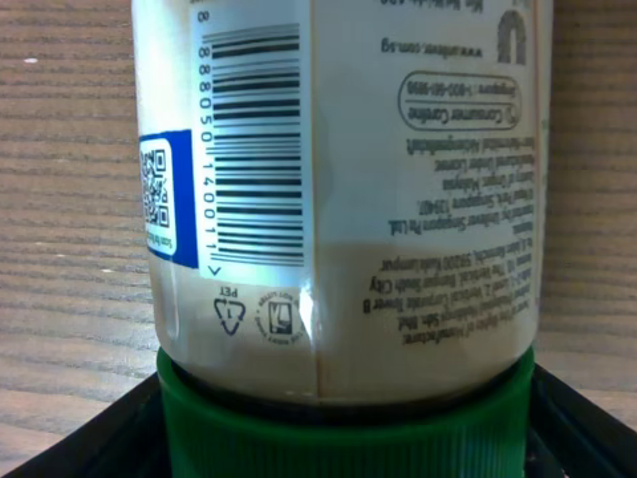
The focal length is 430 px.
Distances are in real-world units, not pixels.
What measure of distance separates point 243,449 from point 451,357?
0.106 ft

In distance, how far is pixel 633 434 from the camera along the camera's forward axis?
5.9cm

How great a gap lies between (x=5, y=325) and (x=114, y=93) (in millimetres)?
72

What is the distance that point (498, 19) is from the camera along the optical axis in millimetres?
59

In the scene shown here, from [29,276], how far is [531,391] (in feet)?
0.419

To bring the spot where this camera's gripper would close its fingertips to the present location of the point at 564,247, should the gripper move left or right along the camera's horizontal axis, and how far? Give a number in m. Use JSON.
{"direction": "right", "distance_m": 0.061}

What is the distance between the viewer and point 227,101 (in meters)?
0.057

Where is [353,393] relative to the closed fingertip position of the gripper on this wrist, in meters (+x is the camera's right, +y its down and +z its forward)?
(0.001, -0.013, -0.036)

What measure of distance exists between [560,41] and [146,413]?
0.123m

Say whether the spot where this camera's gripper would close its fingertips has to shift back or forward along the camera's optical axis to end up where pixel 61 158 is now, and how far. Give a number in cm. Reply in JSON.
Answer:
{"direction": "forward", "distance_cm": 2.2}

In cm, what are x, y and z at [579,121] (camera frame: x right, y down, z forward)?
(6.6, -3.0, 10.6)

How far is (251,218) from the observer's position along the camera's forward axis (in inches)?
2.28

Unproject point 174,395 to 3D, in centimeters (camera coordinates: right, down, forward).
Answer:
(-2.2, 2.4, 6.8)

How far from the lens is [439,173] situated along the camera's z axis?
0.188ft

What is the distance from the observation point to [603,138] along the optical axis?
106mm

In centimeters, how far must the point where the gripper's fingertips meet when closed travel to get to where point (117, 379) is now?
6.7

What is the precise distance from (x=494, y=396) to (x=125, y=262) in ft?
0.320

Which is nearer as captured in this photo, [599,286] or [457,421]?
[457,421]

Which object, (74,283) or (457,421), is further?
(74,283)

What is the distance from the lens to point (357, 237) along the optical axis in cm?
5.6

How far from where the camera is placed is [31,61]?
0.114 metres

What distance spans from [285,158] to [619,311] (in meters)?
0.105

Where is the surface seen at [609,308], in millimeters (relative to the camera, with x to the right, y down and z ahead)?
(78, 19, 111)

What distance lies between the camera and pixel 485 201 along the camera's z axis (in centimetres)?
6.1
